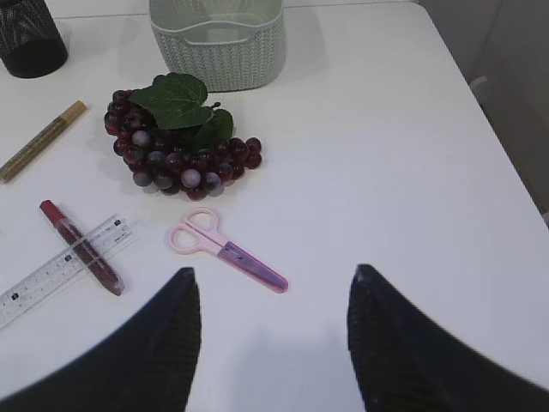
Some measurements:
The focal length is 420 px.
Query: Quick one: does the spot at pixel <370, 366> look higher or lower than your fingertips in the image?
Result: Lower
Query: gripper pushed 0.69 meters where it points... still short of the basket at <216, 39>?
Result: No
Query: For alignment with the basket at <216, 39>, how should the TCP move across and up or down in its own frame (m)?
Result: Left 0.052 meters and up 0.031 meters
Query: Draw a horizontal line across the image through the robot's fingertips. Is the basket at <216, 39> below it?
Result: No
